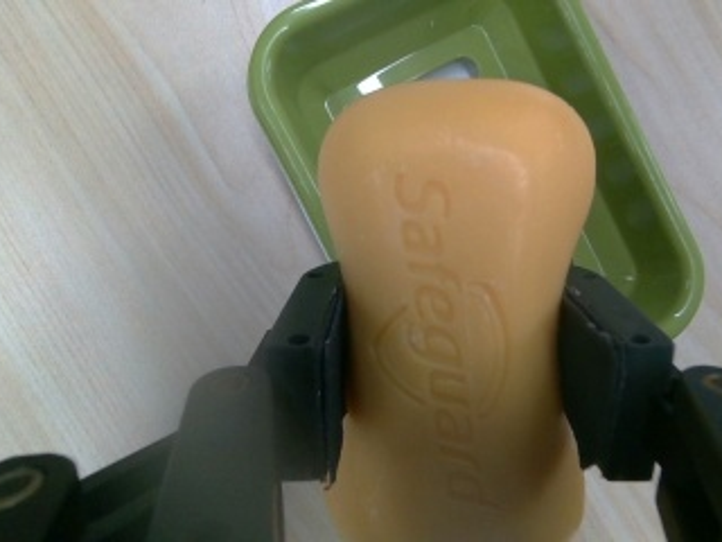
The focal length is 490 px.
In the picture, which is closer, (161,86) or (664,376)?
(664,376)

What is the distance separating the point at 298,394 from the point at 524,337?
1.34 inches

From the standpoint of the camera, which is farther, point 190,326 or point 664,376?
point 190,326

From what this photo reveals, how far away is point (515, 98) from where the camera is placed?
0.07 meters

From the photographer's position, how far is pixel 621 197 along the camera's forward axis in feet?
0.46

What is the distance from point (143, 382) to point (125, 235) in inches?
1.96

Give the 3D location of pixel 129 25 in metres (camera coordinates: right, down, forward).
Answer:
(-0.077, -0.082, 0.171)

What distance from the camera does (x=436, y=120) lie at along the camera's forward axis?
69 mm

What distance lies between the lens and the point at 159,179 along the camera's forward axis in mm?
171

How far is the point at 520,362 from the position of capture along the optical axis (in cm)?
7.2

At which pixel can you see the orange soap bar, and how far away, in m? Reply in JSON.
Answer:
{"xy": [459, 306], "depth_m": 0.069}

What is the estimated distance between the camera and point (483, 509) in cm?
7.4

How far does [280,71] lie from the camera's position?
137 mm

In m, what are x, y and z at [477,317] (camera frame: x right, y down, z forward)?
(0.017, 0.007, 0.069)

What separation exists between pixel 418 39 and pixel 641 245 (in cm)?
9.5

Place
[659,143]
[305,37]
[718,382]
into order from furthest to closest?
[659,143] → [305,37] → [718,382]

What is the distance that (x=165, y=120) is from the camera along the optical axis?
171 millimetres

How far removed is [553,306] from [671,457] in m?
0.03
